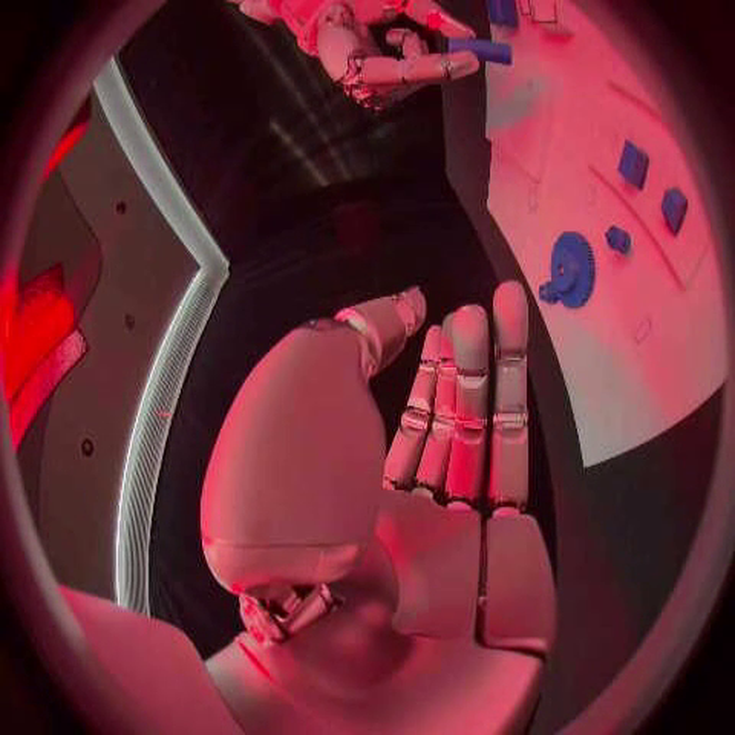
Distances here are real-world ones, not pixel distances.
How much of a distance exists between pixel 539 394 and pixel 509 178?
10.36 inches

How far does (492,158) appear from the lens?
248 mm

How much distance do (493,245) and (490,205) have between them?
0.218ft

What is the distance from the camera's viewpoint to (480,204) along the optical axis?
0.373 metres

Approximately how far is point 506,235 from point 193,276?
1842 mm

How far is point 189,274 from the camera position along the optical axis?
114.4cm

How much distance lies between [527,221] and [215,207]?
2.110 metres

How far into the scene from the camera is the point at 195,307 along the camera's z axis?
114.7cm

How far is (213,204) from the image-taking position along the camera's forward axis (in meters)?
1.272

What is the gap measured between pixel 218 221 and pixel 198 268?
43.8cm

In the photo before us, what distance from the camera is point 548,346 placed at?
21.5cm

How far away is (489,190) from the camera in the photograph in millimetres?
302

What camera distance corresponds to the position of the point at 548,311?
0.650 feet

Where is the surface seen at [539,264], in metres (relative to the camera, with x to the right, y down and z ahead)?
(0.214, -0.104, 0.198)

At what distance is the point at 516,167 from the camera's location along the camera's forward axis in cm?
18.8

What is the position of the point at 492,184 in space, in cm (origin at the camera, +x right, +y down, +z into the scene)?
(22.0, -26.3, 28.1)

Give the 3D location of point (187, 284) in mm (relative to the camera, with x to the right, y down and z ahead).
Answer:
(-1328, -483, 1121)

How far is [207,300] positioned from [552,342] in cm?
182.3
